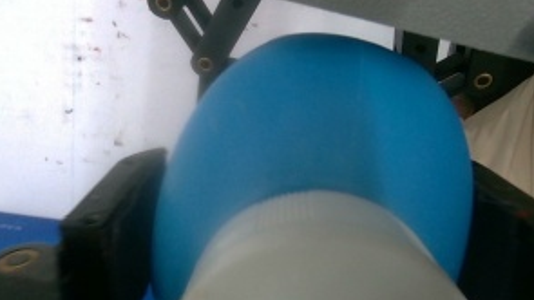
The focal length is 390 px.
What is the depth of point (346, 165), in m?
0.075
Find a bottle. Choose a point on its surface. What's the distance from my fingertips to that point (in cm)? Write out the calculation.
Where the fingertips would meet: pixel (291, 171), depth ≈ 11.2 cm
Bottle: pixel (315, 206), depth ≈ 6.5 cm
Forward = object depth - fingertip depth = 6.5 - 11.2 = -4.7 cm
Right of the fingertips ≈ 0.0 cm
Down from the fingertips ≈ 0.3 cm
Total distance = √(forward² + right² + down²) = √((-4.7)² + 0.0² + 0.3²) = 4.7 cm
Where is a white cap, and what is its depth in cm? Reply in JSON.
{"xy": [321, 288], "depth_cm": 4.9}
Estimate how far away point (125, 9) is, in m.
0.311
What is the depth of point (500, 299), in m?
0.079
